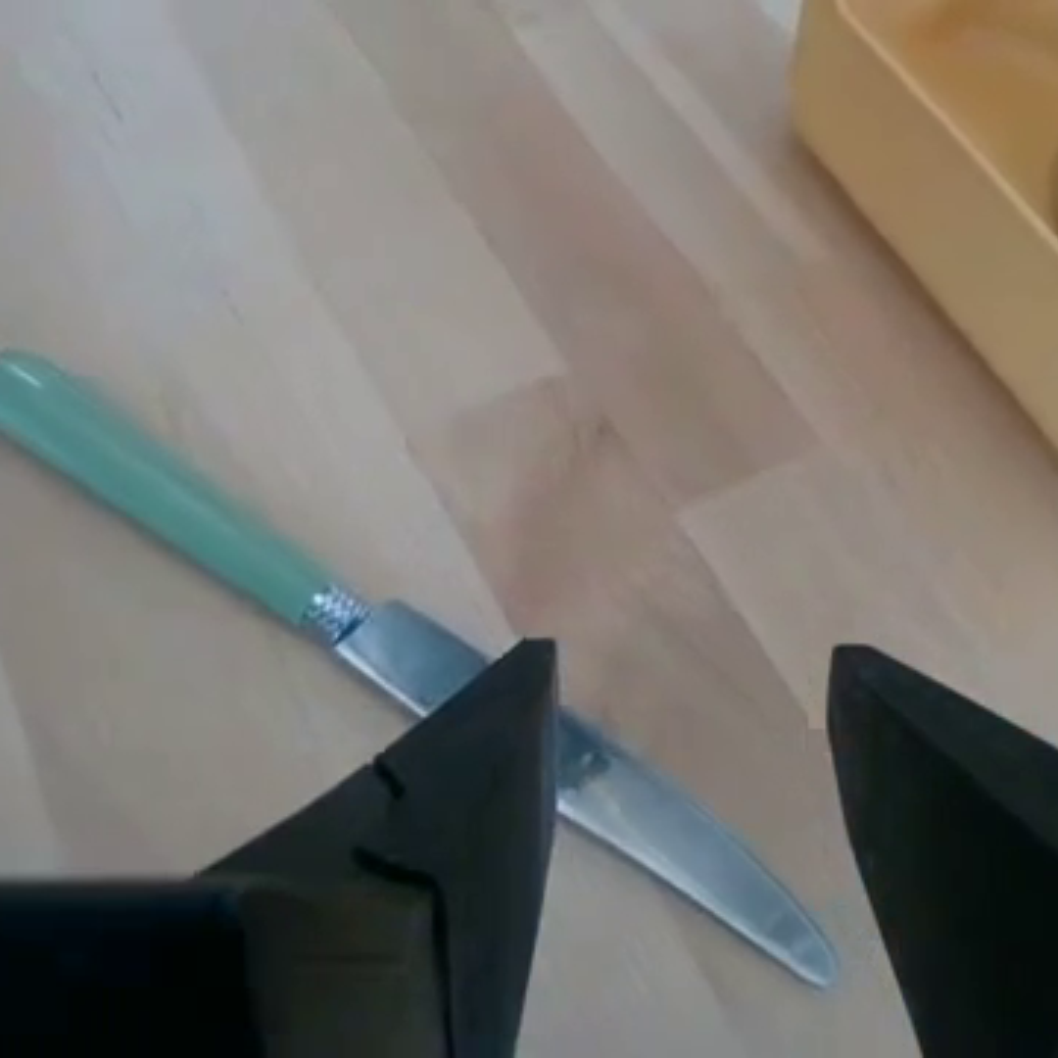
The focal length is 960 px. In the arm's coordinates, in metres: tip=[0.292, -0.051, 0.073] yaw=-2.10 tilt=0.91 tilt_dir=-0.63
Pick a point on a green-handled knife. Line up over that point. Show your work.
Green-handled knife: pixel (315, 612)
Going straight down, the gripper lands at: (609, 858)
Offset right in the image ≈ -0.063 m
Offset up in the image ≈ 0.047 m
Image right, in the arm's axes = (cos(yaw), sin(yaw)) = (cos(-2.10), sin(-2.10)) = (-0.505, -0.863)
Image up, in the arm's axes = (-sin(yaw), cos(yaw)) = (0.863, -0.505)
Move = offset right × image right + offset up × image up = -0.063 × (-0.505, -0.863) + 0.047 × (0.863, -0.505) = (0.072, 0.031) m
Target = tip + move = (0.292, -0.051) + (0.072, 0.031) = (0.364, -0.020) m
Distance to move = √(0.072² + 0.031²) = 0.078 m
Lined up before the move (within 0.02 m)? 0.078 ≥ 0.02, so no
